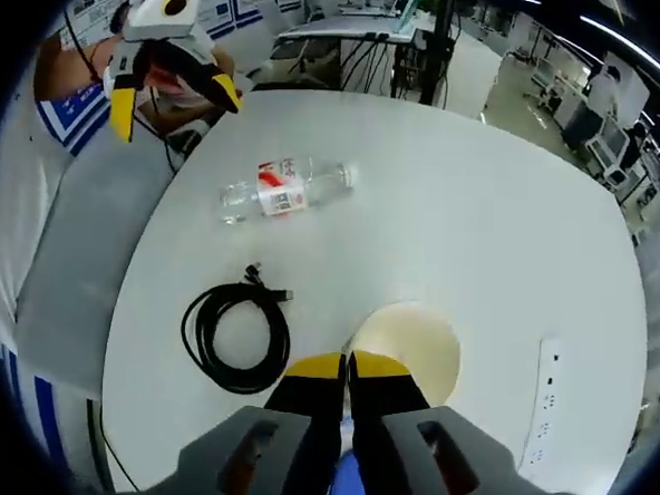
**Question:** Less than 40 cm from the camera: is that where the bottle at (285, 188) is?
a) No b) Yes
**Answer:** b)

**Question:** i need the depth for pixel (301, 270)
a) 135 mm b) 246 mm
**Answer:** b)

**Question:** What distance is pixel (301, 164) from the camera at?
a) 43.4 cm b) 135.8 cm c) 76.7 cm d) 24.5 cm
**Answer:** d)

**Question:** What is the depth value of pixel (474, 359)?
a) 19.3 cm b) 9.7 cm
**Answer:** a)

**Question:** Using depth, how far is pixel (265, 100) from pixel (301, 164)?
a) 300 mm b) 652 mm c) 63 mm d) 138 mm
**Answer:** a)

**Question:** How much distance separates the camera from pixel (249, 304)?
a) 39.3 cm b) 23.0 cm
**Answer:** b)

